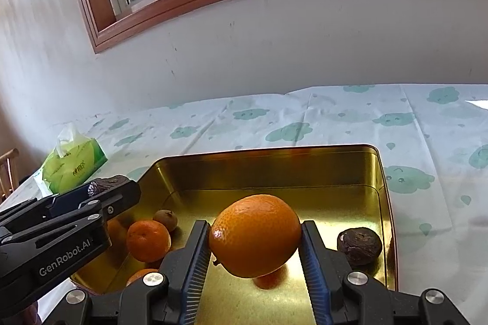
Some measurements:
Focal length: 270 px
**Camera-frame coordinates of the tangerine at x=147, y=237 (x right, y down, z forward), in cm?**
(-9.3, 6.8, 21.5)

